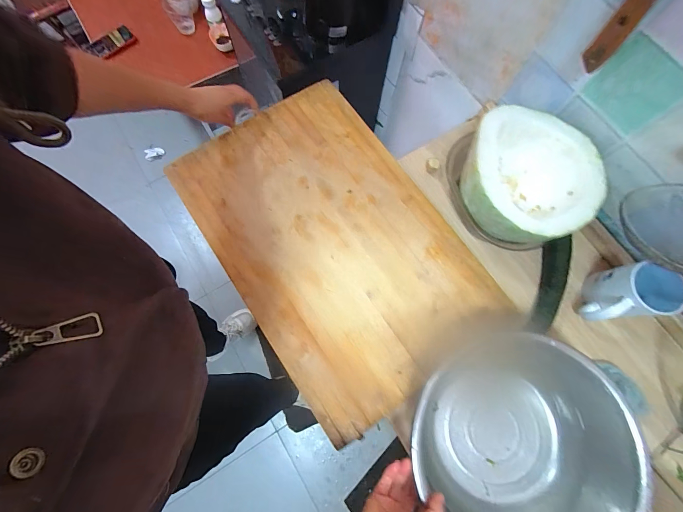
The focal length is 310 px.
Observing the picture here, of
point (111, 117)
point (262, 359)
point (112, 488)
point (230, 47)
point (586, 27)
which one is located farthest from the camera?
point (111, 117)

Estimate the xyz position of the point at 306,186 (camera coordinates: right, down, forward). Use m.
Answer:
(-0.062, -0.124, 0.549)

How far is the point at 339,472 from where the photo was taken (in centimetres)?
107.0

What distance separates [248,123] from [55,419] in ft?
1.788

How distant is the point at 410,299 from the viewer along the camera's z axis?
1.645ft

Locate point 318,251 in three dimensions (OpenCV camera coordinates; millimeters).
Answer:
(-40, -7, 517)

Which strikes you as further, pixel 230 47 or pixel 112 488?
pixel 230 47

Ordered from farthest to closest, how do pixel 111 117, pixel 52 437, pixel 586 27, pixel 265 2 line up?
pixel 111 117 → pixel 265 2 → pixel 586 27 → pixel 52 437

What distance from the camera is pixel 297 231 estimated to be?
0.527 metres

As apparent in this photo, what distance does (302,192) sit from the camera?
54.7 centimetres

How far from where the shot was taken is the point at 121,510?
17.2 centimetres

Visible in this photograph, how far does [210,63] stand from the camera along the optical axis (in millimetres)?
1015

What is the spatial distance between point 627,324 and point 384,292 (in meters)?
0.406

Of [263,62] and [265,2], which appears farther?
[263,62]

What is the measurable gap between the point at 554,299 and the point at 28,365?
0.622m

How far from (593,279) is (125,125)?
171.9 centimetres

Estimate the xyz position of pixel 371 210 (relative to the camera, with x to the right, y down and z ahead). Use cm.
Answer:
(5.3, -8.0, 53.9)

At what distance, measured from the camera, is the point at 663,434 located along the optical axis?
0.472m

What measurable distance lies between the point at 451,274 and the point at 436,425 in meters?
0.231

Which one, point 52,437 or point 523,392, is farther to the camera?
point 523,392

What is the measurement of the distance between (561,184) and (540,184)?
0.029 meters

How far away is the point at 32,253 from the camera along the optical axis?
0.190m

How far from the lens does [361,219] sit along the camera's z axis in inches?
20.99
